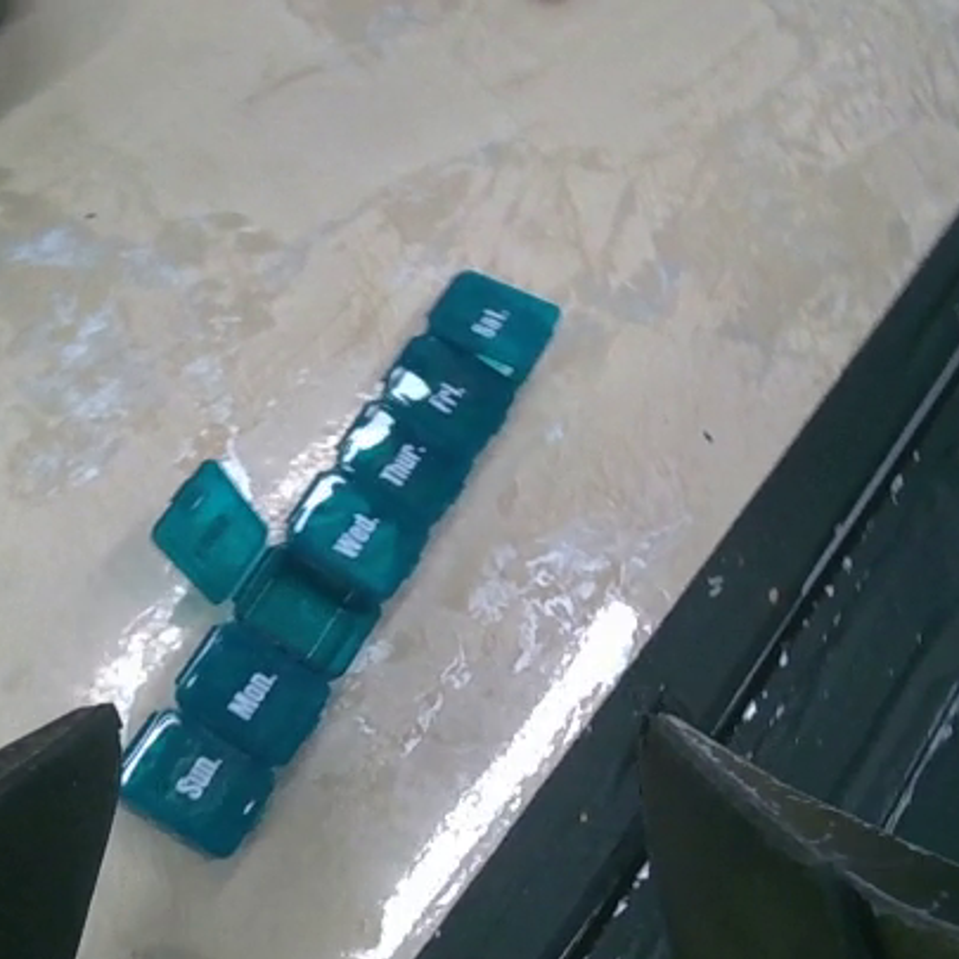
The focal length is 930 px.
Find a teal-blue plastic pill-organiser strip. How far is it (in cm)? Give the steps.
Pixel: (309, 593)
Edges: (128, 802), (435, 301)
Size in the image = √((435 − 128)² + (802 − 301)²) = 588 px
True size ≈ 18.2 cm
Depth = focal length × true size ÷ size in the image = 930 × 18.2 ÷ 588 = 28.8 cm
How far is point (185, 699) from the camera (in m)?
0.26
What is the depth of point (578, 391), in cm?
33.7
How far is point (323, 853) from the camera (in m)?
0.28
